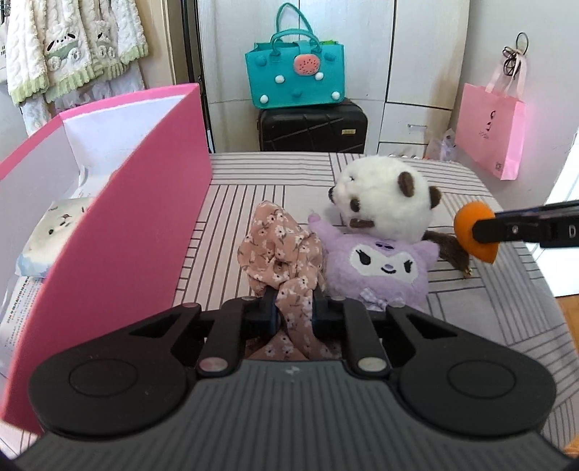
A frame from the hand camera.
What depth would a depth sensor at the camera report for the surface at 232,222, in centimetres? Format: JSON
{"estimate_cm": 24.9}
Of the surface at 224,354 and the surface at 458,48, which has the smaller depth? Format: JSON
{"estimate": "surface at 224,354"}
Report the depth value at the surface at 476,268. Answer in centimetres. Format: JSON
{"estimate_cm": 20.7}
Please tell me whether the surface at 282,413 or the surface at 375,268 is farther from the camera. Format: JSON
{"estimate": "surface at 375,268"}
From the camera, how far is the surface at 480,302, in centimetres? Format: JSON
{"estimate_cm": 18.0}
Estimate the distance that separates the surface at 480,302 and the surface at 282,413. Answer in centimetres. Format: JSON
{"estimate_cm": 21.3}
